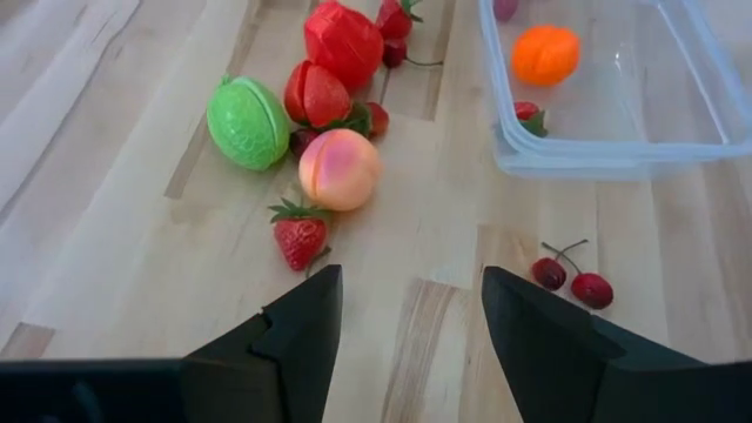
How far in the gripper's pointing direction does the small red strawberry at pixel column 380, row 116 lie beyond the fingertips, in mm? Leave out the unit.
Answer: 198
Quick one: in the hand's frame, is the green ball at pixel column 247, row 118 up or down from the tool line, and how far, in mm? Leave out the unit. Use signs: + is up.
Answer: 31
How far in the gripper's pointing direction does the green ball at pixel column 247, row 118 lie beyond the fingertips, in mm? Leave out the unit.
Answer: 154
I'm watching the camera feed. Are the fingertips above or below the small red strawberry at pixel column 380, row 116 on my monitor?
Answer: Below.
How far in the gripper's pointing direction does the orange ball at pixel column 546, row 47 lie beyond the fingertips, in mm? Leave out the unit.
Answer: 223
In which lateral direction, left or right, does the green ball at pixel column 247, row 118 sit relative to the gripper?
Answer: left
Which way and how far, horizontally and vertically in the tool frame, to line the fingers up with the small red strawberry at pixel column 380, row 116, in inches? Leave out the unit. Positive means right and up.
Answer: [-0.4, 1.1]
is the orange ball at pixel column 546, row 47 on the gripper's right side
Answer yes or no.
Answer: Yes.
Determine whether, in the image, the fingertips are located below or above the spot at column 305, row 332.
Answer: Above.
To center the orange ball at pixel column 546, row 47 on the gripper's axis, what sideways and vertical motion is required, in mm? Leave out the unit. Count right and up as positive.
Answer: [119, 78]
